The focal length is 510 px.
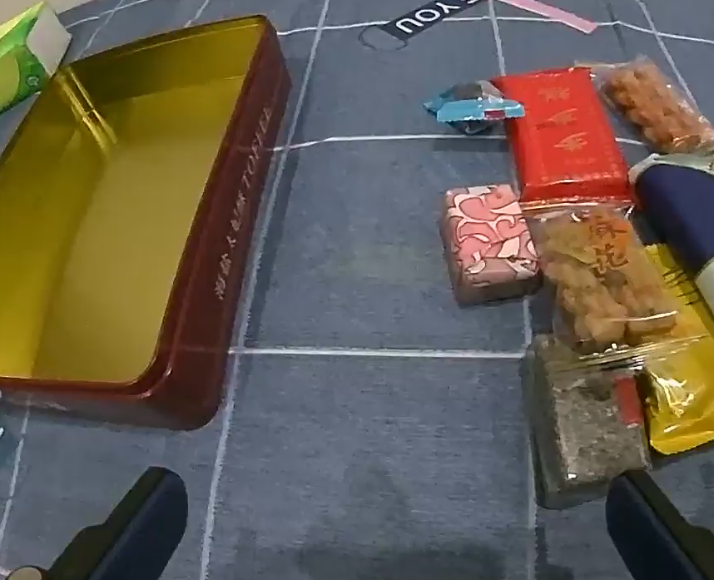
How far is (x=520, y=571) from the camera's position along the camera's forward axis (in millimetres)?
156

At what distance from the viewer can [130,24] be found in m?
0.41

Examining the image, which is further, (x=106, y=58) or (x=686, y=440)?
(x=106, y=58)

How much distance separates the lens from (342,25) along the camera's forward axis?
1.108 ft

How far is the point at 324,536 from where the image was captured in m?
0.18

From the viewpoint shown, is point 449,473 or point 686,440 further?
point 449,473

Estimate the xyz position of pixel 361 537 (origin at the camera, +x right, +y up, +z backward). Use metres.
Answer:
(0.001, -0.091, -0.173)

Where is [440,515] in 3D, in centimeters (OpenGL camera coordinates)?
(3.0, -8.3, -17.3)

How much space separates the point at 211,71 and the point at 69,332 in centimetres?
19.2

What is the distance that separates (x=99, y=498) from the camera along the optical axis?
19.6 cm

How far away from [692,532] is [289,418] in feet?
0.53

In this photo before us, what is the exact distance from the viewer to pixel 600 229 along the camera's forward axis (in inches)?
7.15

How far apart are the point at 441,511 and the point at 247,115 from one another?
0.20 metres

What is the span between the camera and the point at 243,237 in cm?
24.2

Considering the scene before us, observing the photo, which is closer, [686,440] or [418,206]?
[686,440]

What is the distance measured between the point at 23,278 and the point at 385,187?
22.8 centimetres

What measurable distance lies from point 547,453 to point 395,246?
0.12 meters

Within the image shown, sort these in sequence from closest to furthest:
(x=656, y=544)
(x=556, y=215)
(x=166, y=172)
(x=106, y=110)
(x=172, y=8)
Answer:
(x=656, y=544) < (x=556, y=215) < (x=166, y=172) < (x=106, y=110) < (x=172, y=8)

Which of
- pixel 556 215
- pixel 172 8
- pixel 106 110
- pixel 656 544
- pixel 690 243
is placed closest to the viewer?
pixel 656 544

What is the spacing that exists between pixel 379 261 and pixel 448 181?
0.188 ft

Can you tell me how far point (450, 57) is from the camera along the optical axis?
0.986 ft

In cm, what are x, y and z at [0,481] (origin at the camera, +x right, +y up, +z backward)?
(-19.1, -9.6, -20.7)

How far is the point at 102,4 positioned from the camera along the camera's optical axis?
465 mm
